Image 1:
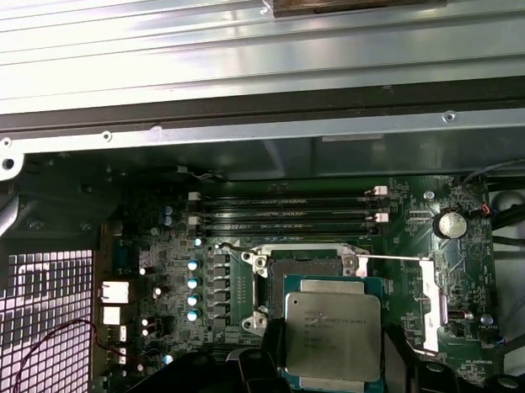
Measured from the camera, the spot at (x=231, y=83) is 32.1 cm away.
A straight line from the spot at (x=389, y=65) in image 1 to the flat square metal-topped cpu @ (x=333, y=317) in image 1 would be 24.2 cm long.
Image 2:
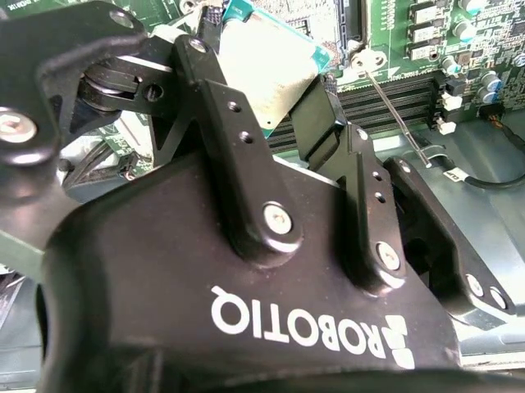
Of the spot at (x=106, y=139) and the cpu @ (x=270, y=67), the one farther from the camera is the spot at (x=106, y=139).
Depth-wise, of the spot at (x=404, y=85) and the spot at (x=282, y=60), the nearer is the spot at (x=282, y=60).
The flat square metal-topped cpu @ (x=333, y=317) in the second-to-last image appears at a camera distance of 15.1 cm.
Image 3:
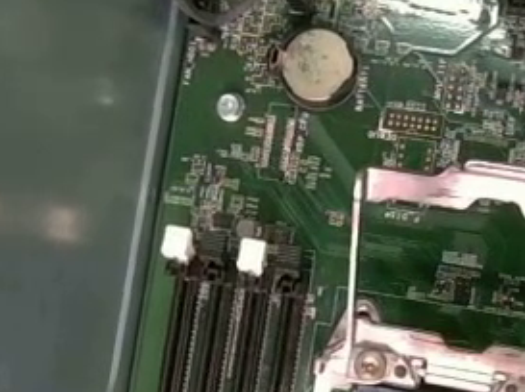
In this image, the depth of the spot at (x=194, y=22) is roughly 22.3 cm.
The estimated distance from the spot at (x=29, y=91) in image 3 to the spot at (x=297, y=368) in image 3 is 10.1 cm.
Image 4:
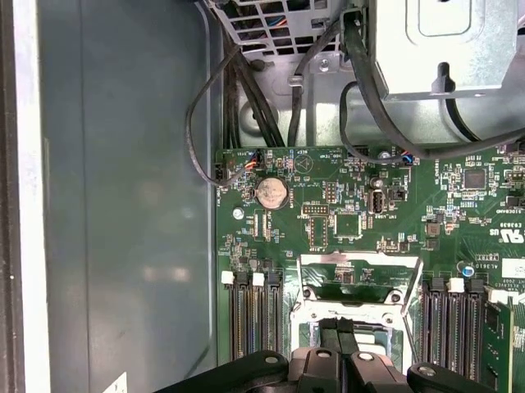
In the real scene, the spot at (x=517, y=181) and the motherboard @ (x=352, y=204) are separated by 9.5 cm, point to point.
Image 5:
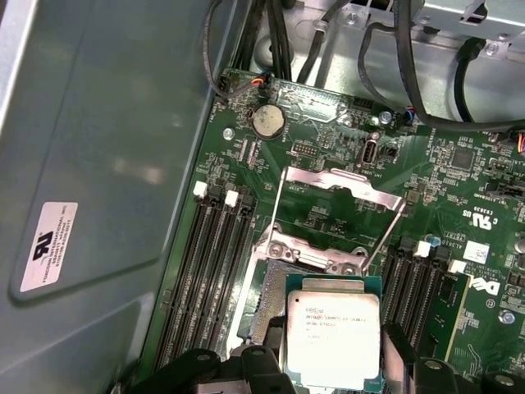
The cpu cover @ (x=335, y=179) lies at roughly 15.4 cm from the camera.
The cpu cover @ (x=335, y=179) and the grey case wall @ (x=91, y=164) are 10.4 cm apart.
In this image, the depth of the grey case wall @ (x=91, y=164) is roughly 11.9 cm.
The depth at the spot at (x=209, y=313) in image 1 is 27.8 cm.
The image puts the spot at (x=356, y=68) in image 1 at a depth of 30.4 cm.
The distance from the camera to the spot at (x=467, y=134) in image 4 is 19.5 cm.
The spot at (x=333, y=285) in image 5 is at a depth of 16.0 cm.
